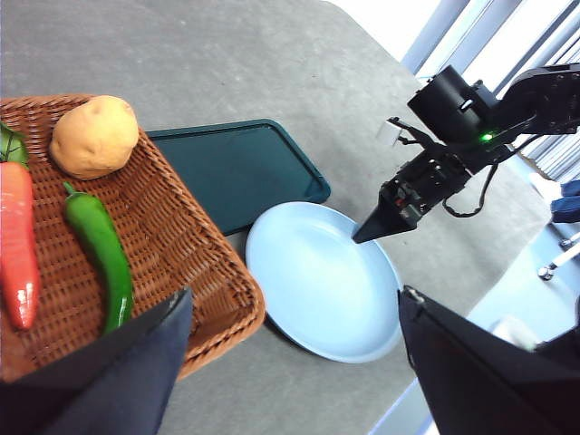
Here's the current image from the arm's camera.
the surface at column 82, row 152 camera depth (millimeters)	367
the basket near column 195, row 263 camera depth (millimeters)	382
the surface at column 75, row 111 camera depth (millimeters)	365
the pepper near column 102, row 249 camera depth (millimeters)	343
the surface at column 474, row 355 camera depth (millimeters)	88
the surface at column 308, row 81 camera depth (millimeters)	768
